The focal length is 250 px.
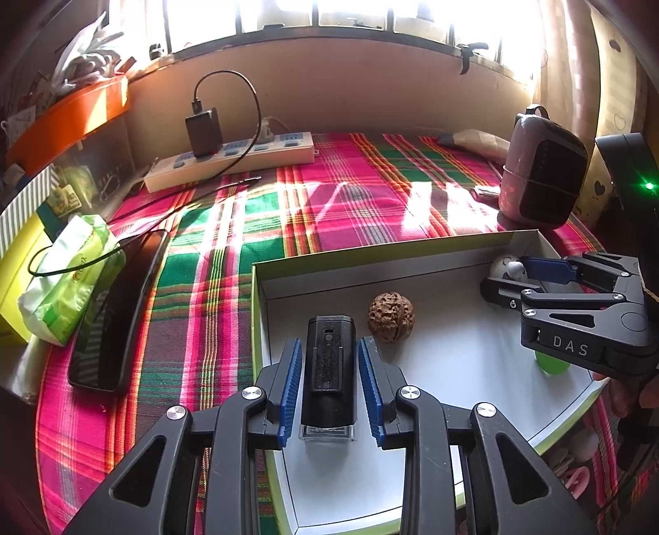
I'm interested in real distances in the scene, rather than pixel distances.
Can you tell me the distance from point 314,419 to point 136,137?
564mm

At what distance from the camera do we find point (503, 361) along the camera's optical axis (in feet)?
0.436

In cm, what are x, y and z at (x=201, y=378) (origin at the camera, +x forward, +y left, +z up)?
(13.0, 7.7, -5.9)

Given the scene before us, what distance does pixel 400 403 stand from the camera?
0.244 feet

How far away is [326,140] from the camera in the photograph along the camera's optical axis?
1.244 ft

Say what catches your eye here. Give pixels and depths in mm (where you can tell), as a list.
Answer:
- green tissue pack (70, 280)
- white open box (371, 253): 155 mm
- phone (120, 309): 150 mm
- walnut (390, 317): 133 mm
- power strip (231, 159): 286 mm

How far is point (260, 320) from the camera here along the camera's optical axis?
13.2 cm

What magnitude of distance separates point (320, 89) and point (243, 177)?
0.247 metres

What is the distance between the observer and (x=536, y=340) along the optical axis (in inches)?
3.70

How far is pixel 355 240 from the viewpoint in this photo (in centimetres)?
20.5

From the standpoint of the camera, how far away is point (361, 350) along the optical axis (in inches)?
4.37

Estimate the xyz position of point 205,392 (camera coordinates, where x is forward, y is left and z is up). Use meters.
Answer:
(0.125, 0.072, -0.066)

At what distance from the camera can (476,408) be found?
0.212ft

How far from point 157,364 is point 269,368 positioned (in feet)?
0.327

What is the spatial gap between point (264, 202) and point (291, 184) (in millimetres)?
43

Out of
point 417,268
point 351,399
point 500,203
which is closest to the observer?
point 351,399

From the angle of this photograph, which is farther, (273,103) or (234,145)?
(273,103)
